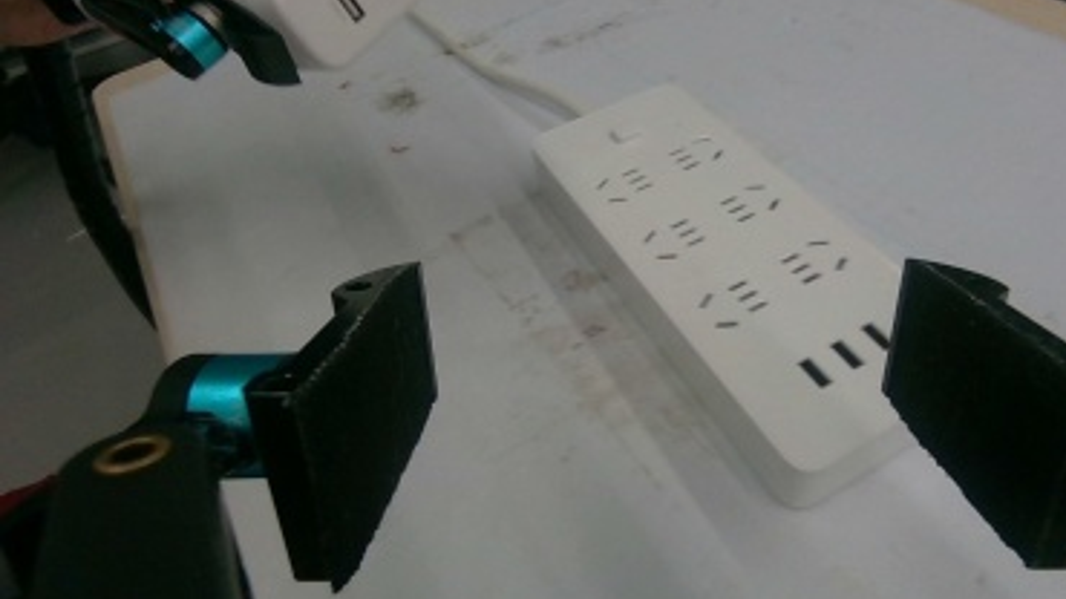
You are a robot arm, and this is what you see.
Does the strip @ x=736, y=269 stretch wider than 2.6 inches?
yep
